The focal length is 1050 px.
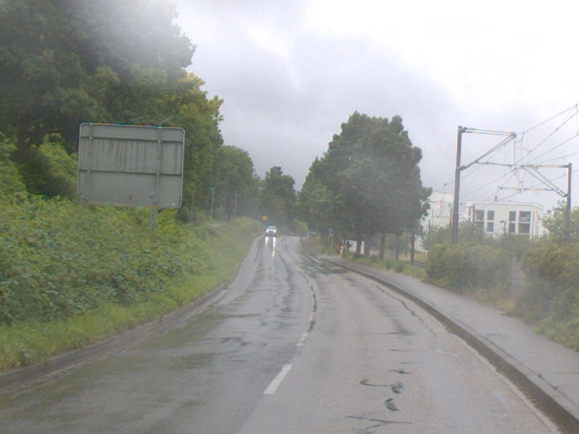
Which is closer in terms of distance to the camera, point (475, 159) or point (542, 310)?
point (542, 310)

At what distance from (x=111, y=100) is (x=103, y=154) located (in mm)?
14289

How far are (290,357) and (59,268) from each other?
445cm

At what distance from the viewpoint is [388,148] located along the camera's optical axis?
7527 cm

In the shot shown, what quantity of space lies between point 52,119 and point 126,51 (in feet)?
16.4

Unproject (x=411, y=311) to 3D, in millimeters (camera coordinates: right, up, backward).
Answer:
(3145, -2327, -26924)

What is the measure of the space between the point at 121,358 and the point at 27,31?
27.5 meters

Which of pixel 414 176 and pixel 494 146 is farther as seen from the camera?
pixel 414 176

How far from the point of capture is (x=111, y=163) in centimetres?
3397

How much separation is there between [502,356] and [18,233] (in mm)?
8368

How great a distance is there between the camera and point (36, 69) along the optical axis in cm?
4287

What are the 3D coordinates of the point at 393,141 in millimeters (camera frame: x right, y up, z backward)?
(7516, 5224, -75421)

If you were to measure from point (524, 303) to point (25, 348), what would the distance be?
13.9 metres

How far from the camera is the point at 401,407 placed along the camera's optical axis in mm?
10514

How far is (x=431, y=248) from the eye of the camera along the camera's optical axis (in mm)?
44279

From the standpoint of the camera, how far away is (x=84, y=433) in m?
9.27

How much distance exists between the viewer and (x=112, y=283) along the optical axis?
22.0m

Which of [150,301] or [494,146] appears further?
[494,146]

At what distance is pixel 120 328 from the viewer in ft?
59.9

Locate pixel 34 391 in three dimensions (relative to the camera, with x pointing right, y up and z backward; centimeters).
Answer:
(-316, -208, -1349)

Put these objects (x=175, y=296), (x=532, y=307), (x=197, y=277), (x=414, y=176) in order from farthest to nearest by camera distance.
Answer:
1. (x=414, y=176)
2. (x=197, y=277)
3. (x=175, y=296)
4. (x=532, y=307)

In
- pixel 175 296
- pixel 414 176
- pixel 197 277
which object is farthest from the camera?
pixel 414 176

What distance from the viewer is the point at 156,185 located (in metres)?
33.8
